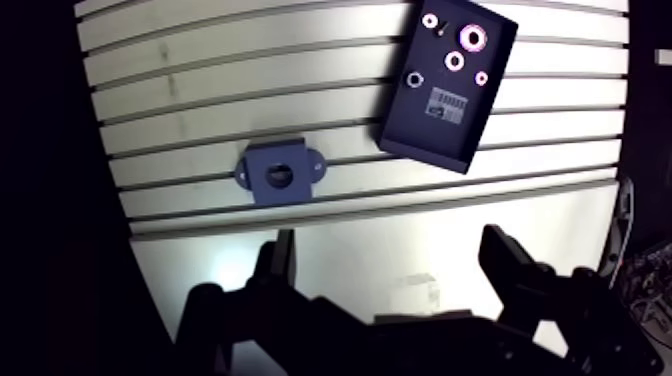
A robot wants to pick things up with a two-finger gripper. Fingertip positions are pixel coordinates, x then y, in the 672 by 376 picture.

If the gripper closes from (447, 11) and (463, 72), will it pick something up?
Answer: No

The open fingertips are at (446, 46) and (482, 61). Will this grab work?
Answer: No

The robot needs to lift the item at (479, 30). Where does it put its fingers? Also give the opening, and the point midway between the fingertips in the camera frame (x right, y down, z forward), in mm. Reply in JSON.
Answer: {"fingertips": [[467, 60], [470, 15]], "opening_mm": 58, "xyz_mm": [184, -192, 426]}

